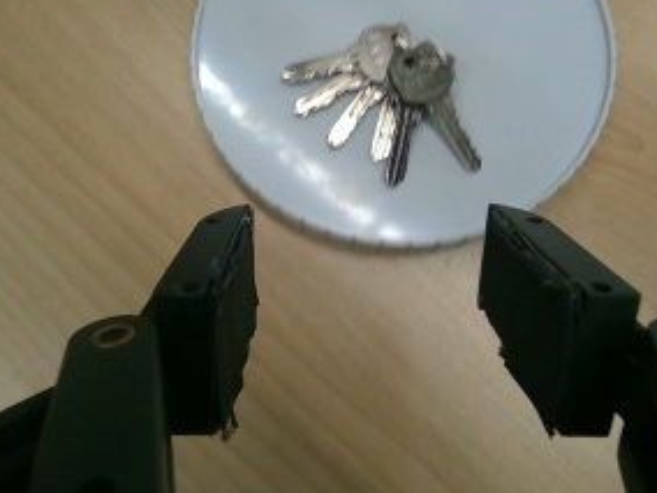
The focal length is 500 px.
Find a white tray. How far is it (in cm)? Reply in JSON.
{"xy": [517, 17], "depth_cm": 20.6}
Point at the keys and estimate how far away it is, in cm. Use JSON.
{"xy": [387, 93], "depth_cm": 20.0}
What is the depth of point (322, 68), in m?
0.20
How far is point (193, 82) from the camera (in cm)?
21.6
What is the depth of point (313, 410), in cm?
18.2
